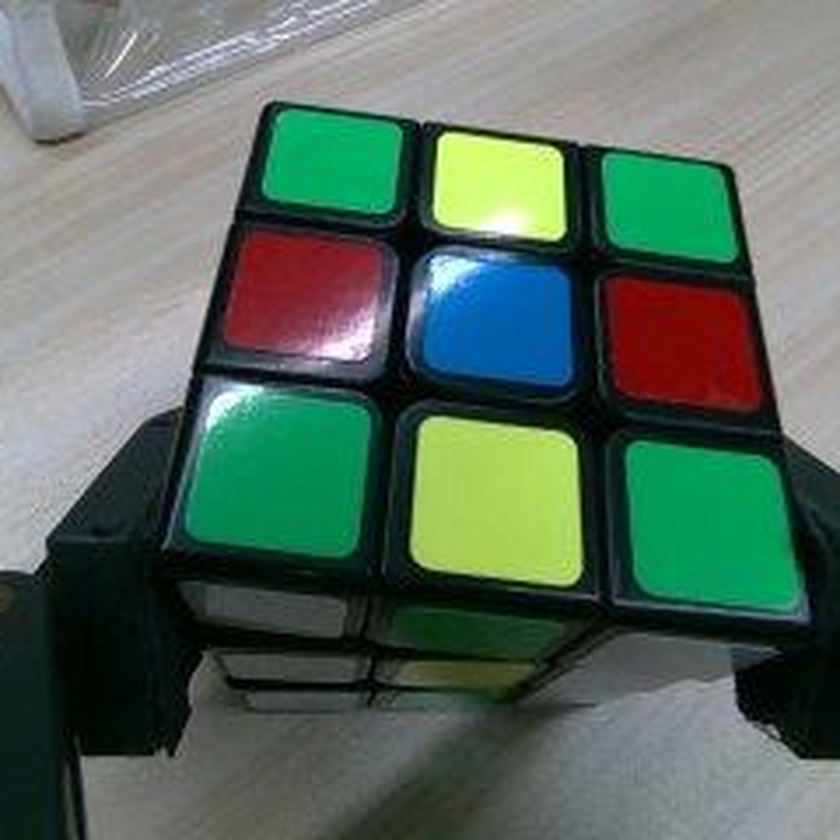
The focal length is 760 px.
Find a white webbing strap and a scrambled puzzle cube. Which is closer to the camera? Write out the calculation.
White webbing strap: at (12, 36), depth ≈ 15.0 cm
Scrambled puzzle cube: at (477, 519), depth ≈ 6.6 cm
Depths: 6.6 < 15.0
Closer to the camera: scrambled puzzle cube
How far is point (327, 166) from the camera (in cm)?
8.6
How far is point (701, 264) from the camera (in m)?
0.082
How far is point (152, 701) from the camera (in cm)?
7.0
